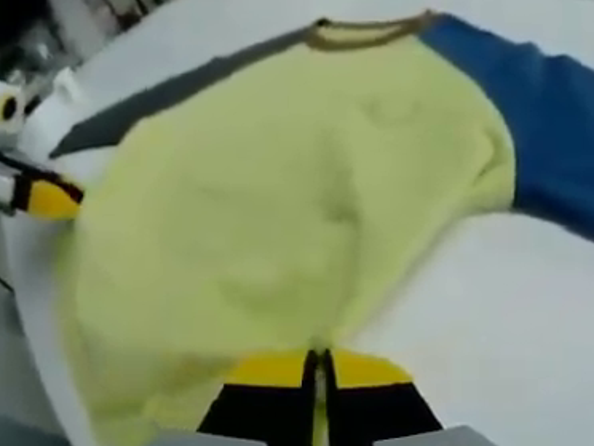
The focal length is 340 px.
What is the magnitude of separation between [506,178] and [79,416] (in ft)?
0.849

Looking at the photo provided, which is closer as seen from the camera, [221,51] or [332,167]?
[332,167]

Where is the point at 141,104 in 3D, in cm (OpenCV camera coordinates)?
(-20.9, -15.3, 39.8)

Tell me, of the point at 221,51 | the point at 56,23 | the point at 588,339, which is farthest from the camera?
the point at 56,23

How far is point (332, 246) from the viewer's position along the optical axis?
5.72 inches

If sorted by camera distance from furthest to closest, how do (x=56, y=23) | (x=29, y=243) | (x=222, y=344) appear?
(x=56, y=23) > (x=29, y=243) > (x=222, y=344)

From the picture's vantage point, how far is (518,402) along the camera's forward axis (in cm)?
8.4

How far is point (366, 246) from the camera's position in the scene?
0.135m

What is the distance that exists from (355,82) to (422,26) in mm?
99

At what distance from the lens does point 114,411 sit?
136mm

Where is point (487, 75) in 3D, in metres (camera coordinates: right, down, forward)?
(0.123, -0.094, 0.179)

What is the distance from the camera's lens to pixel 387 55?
0.236 meters

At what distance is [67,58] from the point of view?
441.9 cm

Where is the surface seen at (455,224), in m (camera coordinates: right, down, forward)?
(0.068, 0.001, 0.135)

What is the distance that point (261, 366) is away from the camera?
0.315 feet

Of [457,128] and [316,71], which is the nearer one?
[457,128]

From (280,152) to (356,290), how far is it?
0.106 metres

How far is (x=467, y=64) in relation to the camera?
195 mm

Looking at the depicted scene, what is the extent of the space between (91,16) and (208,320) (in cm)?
676.2

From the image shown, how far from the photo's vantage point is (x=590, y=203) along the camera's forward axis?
0.352 ft

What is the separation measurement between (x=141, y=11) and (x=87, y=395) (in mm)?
6813

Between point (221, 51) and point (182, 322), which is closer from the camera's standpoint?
point (182, 322)

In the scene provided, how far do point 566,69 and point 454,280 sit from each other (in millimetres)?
175
